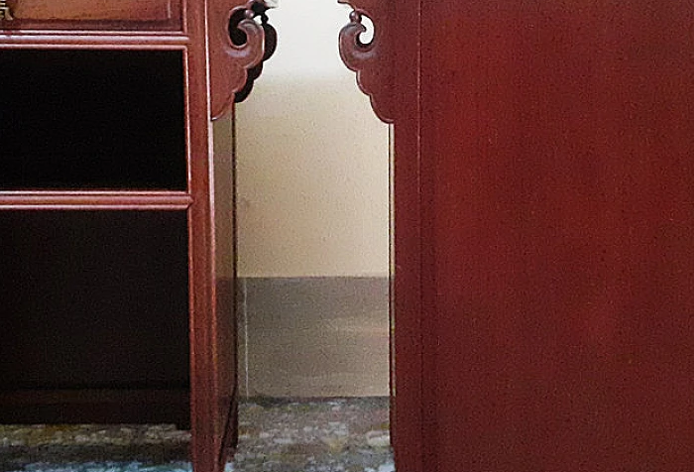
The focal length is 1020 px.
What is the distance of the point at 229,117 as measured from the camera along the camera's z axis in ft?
5.68

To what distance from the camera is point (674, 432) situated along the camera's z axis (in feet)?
4.55

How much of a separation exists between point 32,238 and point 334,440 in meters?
0.66

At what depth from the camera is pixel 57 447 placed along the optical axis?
1858 mm

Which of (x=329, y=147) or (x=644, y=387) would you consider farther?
(x=329, y=147)

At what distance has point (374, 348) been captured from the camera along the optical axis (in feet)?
6.84

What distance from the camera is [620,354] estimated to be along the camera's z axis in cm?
137

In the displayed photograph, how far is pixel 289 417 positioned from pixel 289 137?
1.80 feet

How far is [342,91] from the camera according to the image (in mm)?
2013

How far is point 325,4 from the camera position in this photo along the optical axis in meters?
1.97

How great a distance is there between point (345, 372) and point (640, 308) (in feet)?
2.79

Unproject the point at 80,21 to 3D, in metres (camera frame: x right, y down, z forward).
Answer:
(-0.34, -0.28, 1.29)

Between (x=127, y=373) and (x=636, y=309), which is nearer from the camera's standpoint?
(x=636, y=309)

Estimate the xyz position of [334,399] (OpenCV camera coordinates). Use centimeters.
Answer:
(-3, 33, 210)

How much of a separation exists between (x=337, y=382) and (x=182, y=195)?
34.0 inches

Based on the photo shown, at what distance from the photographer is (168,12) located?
130 cm

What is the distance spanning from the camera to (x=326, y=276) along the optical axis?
207 centimetres

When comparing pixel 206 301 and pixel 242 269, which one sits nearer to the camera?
pixel 206 301

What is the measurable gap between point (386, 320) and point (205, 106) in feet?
2.82

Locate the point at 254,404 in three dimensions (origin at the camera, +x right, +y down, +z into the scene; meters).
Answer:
(-0.19, 0.34, 2.09)

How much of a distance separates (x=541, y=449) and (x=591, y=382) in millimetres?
113
